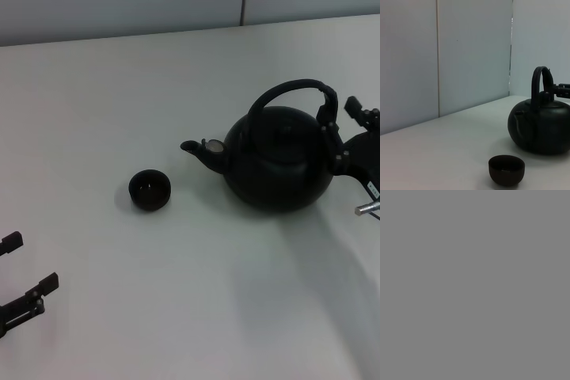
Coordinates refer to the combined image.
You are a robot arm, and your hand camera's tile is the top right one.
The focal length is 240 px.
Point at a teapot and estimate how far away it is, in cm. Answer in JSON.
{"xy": [544, 126], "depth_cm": 40.1}
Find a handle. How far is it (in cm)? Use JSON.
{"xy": [538, 79], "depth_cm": 42.1}
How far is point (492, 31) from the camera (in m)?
0.825
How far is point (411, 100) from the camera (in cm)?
57.9
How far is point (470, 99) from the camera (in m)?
0.773
